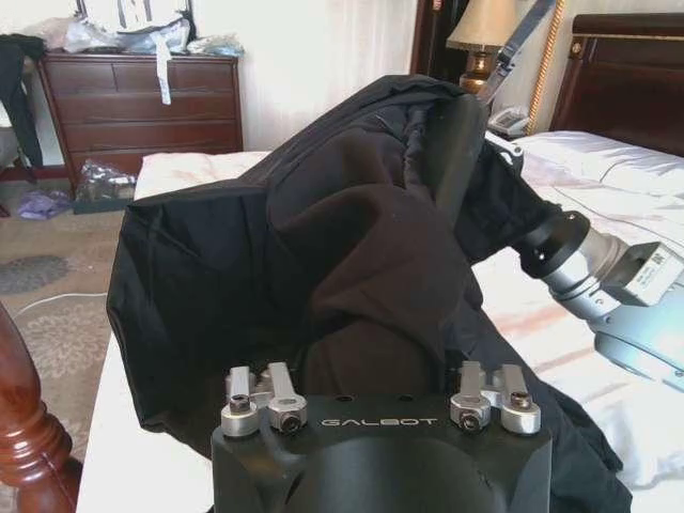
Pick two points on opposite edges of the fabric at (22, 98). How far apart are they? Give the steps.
Physical size ≈ 61.6 cm
Edges: (22, 35), (22, 148)
Size in the image = 148 - 35 = 113 px
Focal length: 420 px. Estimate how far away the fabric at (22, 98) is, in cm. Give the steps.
Distance from the camera = focal length × physical size / size in the image = 420 × 61.6 / 113 = 229.0 cm
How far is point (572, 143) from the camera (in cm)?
192.3
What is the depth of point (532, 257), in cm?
37.5
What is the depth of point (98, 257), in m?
2.185
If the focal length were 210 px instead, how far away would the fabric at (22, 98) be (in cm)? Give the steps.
Distance from the camera = focal length × physical size / size in the image = 210 × 61.6 / 113 = 114.5 cm
